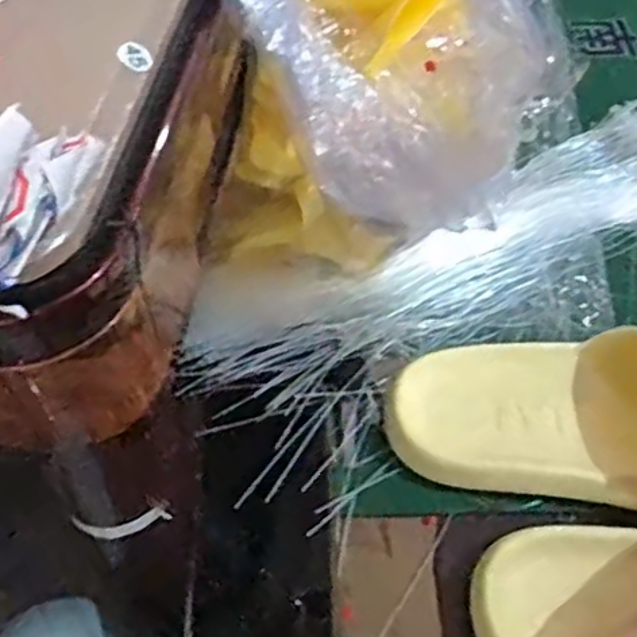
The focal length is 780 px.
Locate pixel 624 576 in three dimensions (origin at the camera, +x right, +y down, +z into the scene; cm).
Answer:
(15.5, 13.0, 41.0)

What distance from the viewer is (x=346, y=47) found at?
1.125 feet

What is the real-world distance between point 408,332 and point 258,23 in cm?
23.9

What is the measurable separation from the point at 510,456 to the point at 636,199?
9.15 inches

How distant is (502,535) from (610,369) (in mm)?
118

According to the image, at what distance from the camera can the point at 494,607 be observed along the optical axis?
0.405m

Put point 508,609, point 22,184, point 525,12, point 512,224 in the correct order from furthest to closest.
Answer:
1. point 525,12
2. point 512,224
3. point 508,609
4. point 22,184

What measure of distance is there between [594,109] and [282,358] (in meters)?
0.481

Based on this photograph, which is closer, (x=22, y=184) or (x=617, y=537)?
(x=22, y=184)

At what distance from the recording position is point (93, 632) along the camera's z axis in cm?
48.3

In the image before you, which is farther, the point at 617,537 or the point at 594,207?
the point at 594,207

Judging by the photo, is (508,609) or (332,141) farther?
(508,609)

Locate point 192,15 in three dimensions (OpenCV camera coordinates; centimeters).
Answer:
(-5.2, -12.4, 31.1)

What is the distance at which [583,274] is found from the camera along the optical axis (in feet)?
1.752

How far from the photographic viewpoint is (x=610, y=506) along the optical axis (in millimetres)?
437

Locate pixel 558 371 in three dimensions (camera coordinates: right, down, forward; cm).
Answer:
(14.3, 3.1, 47.4)

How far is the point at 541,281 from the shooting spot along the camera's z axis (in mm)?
527

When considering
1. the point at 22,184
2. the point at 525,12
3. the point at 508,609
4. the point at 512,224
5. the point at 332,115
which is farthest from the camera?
the point at 525,12

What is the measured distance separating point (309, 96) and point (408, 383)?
0.195m

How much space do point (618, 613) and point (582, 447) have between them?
8.7 cm

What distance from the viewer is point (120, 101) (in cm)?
26.3

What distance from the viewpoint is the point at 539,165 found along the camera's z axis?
1.919 feet

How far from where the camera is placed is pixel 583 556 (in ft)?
1.371
